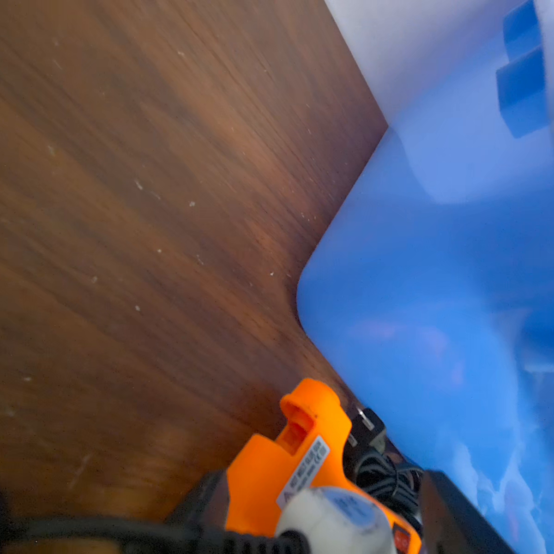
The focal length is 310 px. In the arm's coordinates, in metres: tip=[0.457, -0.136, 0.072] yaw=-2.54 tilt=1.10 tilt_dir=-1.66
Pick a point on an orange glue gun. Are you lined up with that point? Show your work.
Orange glue gun: pixel (298, 460)
Going straight down, the gripper lands at: (251, 462)
Error right in the picture ~ 0.018 m
Error up in the picture ~ 0.000 m
Picture right, in the arm's axes = (cos(yaw), sin(yaw)) = (cos(-2.54), sin(-2.54)) = (-0.824, -0.566)
Picture up, in the arm's axes = (-sin(yaw), cos(yaw)) = (0.566, -0.824)
Move = error right * picture right + error up * picture up = 0.018 * (-0.824, -0.566) + 0.000 * (0.566, -0.824) = (-0.015, -0.010) m
New position = tip + move = (0.457, -0.136) + (-0.015, -0.010) = (0.442, -0.146) m
Length of the move = sqrt((-0.015)**2 + (-0.010)**2) = 0.018 m
Lined up (within 0.02 m)? 0.018 < 0.02, so yes
